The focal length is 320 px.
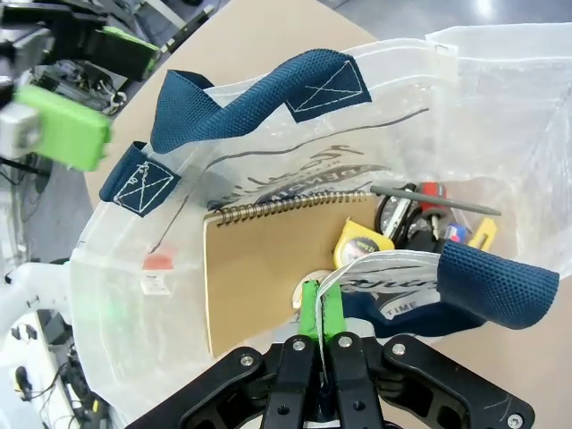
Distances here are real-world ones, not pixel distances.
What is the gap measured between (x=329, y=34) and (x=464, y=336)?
1.531 ft

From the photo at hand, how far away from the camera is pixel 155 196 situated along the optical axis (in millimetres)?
175

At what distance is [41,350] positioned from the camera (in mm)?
791

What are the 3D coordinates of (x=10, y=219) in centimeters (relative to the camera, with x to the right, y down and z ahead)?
(-310.8, -1.8, 268.9)

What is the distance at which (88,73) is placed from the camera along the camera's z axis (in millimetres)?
2016

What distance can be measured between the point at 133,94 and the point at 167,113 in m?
2.439

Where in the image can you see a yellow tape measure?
(362, 246)

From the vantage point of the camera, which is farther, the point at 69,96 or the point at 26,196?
the point at 26,196

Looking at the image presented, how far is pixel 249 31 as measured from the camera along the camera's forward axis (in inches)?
20.36

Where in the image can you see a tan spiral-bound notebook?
(260, 269)

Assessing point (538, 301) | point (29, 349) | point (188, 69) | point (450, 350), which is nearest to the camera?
point (538, 301)

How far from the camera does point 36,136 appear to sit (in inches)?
3.23

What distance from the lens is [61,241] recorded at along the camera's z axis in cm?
225.2

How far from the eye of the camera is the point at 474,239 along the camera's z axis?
317 mm

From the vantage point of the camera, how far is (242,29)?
525 millimetres

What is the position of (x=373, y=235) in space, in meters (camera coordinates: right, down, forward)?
(0.087, 0.015, 0.319)

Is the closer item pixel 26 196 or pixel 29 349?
pixel 29 349

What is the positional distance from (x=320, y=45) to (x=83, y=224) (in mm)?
2326

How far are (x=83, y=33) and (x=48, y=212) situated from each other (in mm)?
3145
